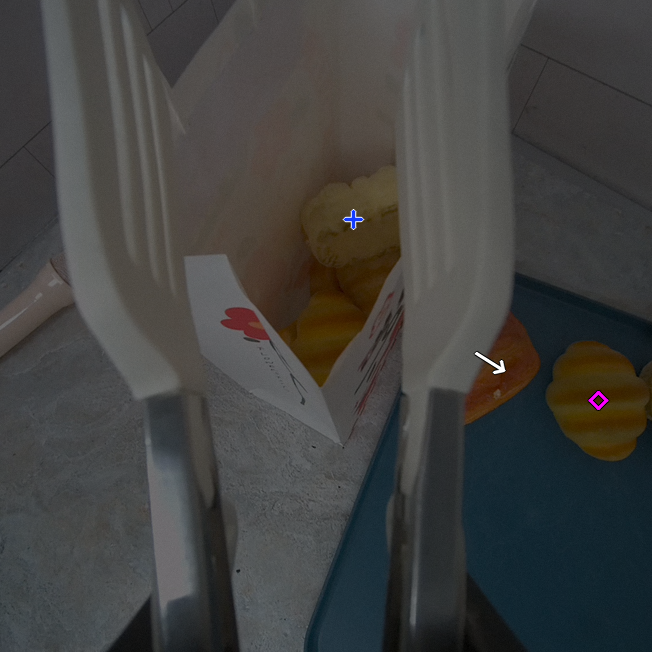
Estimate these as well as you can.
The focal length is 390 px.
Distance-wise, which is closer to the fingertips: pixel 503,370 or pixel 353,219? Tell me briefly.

Pixel 353,219, it's closer.

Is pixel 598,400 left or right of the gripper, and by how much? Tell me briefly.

22.9 centimetres right, more or less.

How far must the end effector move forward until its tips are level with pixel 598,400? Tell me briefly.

Looks like 18.5 centimetres.

